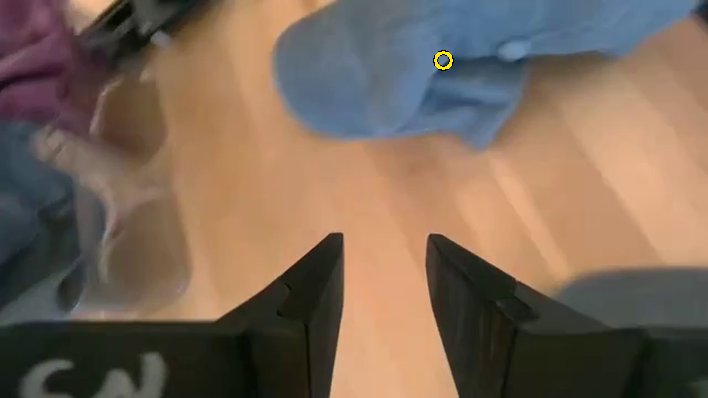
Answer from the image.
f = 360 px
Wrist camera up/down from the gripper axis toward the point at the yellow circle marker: Up
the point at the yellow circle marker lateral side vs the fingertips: Right
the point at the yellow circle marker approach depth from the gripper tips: 12.9 centimetres
